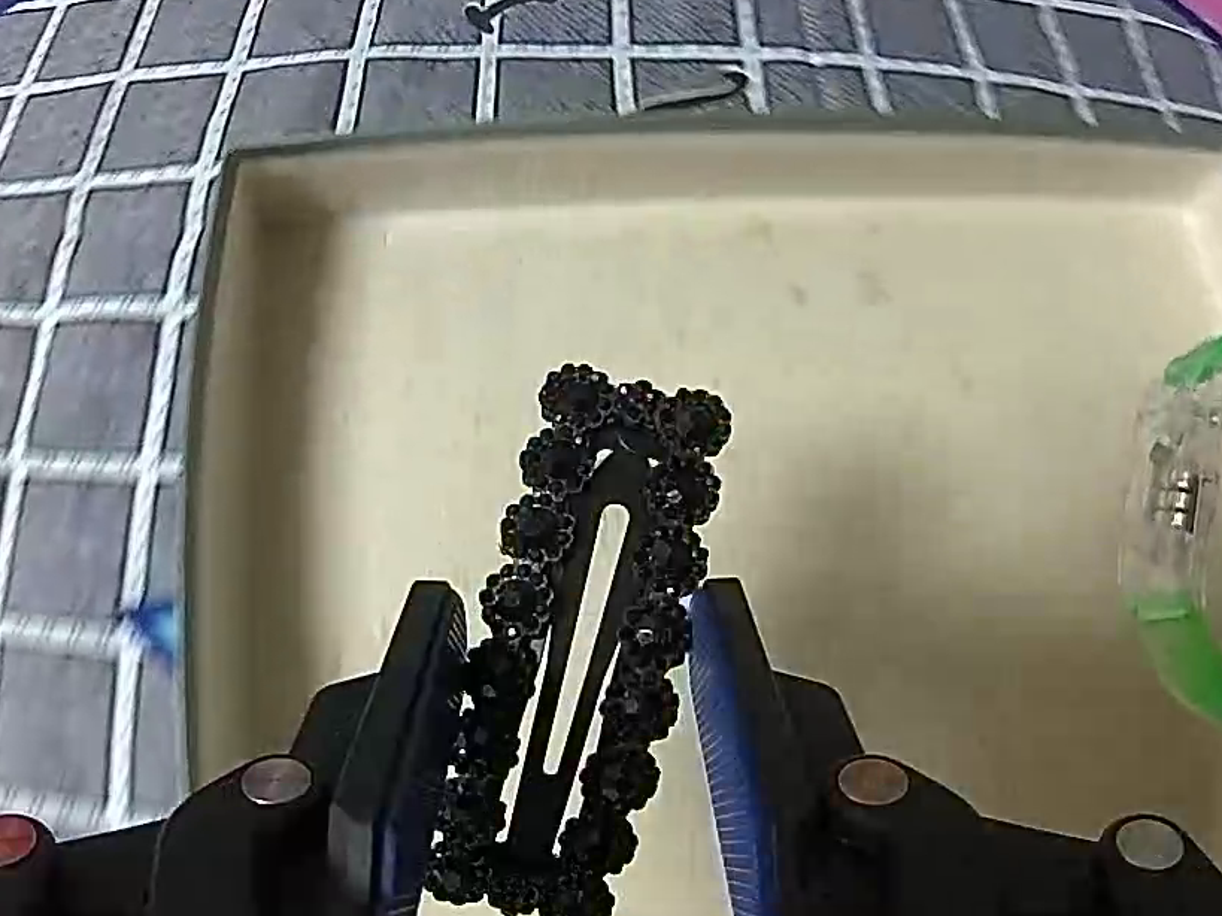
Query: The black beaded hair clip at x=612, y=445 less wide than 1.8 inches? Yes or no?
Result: yes
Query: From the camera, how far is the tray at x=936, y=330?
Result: 23.1 centimetres
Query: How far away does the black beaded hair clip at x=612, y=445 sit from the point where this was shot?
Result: 13.4 centimetres
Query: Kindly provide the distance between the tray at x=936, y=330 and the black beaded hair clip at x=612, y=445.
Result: 13.4 centimetres
